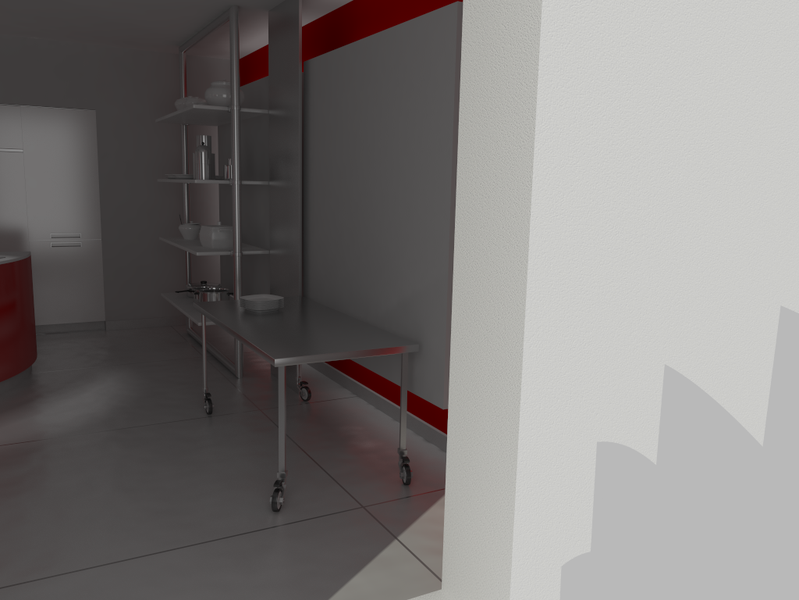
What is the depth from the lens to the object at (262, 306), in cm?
409.1
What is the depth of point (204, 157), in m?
5.205
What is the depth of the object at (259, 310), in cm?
409.5
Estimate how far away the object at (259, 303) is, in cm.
409.0
